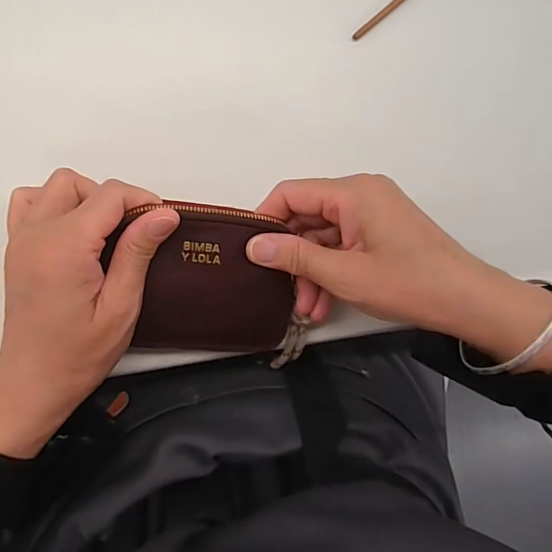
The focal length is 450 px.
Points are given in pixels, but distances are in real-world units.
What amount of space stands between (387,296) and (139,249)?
12.8cm

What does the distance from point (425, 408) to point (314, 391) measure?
0.535ft

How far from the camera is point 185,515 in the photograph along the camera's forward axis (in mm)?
276

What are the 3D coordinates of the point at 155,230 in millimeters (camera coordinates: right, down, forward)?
(-63, -26, 231)

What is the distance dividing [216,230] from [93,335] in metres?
0.081

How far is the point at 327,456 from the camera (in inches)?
11.70

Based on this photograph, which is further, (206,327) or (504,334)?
(206,327)

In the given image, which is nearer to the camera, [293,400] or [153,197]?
[153,197]

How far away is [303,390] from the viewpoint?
32.5 centimetres

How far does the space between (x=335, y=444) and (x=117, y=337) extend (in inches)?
6.00

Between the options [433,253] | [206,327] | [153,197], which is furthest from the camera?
[206,327]

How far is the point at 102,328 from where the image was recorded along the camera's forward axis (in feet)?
0.752

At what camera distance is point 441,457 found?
42.8cm

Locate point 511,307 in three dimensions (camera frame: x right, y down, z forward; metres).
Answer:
(0.110, 0.012, 0.221)

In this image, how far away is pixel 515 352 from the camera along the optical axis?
0.738ft

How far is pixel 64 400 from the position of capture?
0.233 metres

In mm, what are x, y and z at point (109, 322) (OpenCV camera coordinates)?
(-84, 21, 231)

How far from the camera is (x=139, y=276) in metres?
0.238

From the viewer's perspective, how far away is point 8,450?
23.2cm

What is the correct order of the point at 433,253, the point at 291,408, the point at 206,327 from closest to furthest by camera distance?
1. the point at 433,253
2. the point at 206,327
3. the point at 291,408

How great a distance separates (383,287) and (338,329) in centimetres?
8.7

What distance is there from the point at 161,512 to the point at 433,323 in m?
0.191
